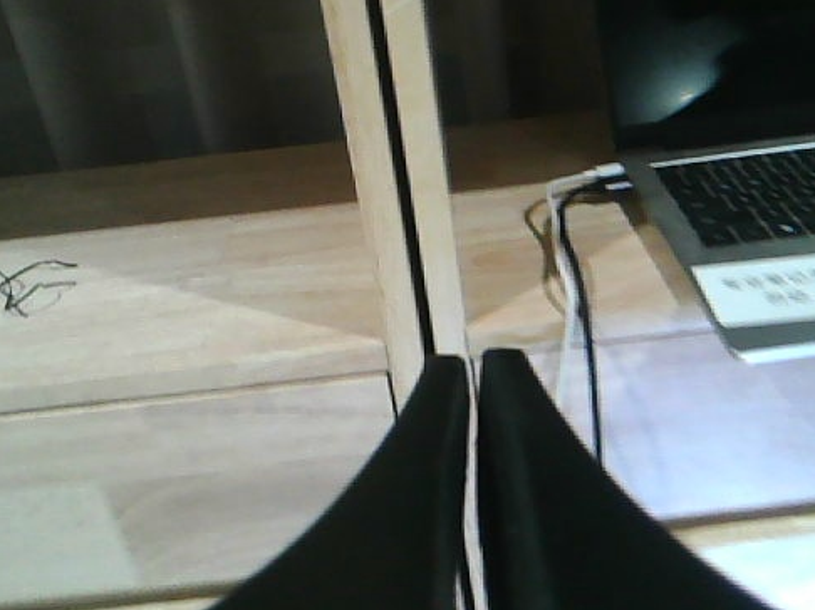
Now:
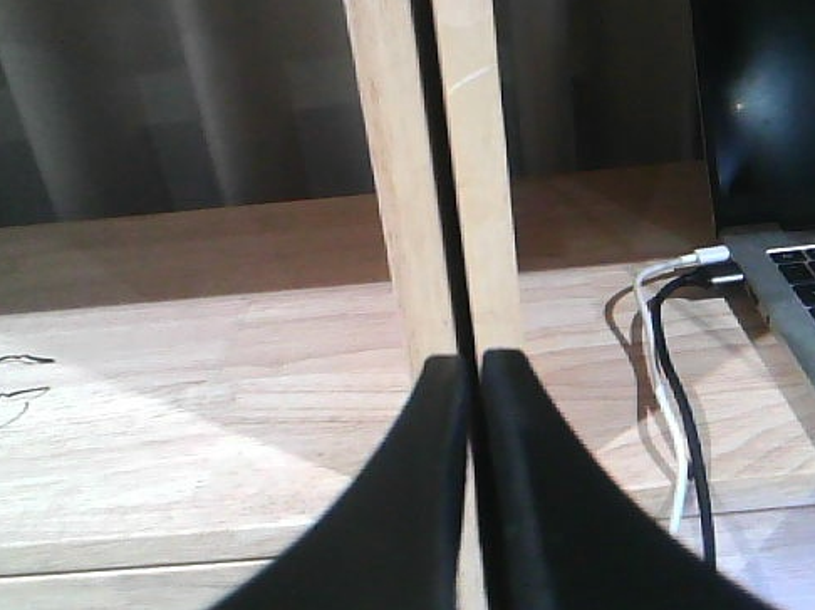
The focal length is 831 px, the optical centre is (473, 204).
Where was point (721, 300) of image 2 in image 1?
[614, 203]
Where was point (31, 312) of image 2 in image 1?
[52, 235]
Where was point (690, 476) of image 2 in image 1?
[577, 313]
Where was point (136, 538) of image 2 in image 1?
[160, 371]
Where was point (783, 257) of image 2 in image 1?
[663, 169]
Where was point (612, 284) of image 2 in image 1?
[532, 196]
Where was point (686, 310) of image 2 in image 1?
[587, 212]
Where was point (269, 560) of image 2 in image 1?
[262, 386]
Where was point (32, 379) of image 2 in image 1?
[61, 278]
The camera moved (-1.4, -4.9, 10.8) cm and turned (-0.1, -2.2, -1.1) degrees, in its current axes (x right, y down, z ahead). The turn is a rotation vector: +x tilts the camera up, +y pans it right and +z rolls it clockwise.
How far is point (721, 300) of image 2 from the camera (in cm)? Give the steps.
Same point in image 1: (614, 203)
Lens distortion: small
With the camera's turn undone = (614, 203) rotated by (0.1, 2.2, 1.1) degrees = (647, 205)
Disparity in y = 205 - 300 = -95 px
Pixels from centre = 205 - 204 = 1 px
Depth = (focal length * move down - pixels from centre * move ahead) / disparity = (831 * (-4.9) - 1 * 10.8) / (-95) = (-4071.9 - 10.8) / (-95) = -4082.7 / (-95) = 43.0 cm
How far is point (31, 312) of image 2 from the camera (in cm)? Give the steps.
Same point in image 1: (52, 235)
Lens distortion: small
With the camera's turn undone = (52, 235) rotated by (0.1, 2.2, 1.1) degrees = (91, 225)
Disparity in y = 225 - 312 = -87 px
Pixels from centre = 225 - 204 = 21 px
Depth = (focal length * move down - pixels from centre * move ahead) / disparity = (831 * (-4.9) - 21 * 10.8) / (-87) = (-4071.9 - 226.8) / (-87) = -4298.7 / (-87) = 49.4 cm
